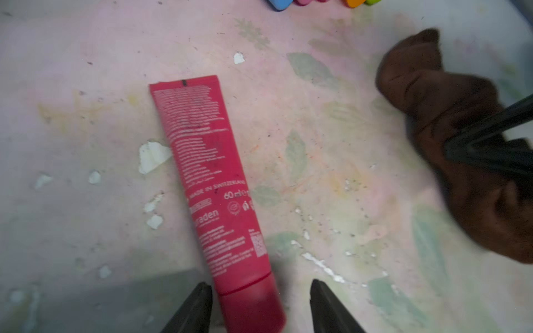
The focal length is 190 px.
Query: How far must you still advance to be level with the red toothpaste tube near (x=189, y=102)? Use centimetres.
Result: 5.7 centimetres forward.
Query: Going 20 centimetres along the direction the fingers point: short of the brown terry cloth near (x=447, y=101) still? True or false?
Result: False.
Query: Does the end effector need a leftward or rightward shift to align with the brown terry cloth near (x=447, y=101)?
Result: Hmm, right.
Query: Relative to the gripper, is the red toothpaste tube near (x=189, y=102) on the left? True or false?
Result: True.
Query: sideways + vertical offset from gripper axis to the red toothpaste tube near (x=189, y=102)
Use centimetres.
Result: Move the gripper 4.3 centimetres left and 7.5 centimetres up.
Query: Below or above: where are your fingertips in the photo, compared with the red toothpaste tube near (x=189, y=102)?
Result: In the photo, the fingertips are below the red toothpaste tube near (x=189, y=102).
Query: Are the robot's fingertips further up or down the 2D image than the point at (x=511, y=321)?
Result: In the 2D image, the robot's fingertips appear further up.
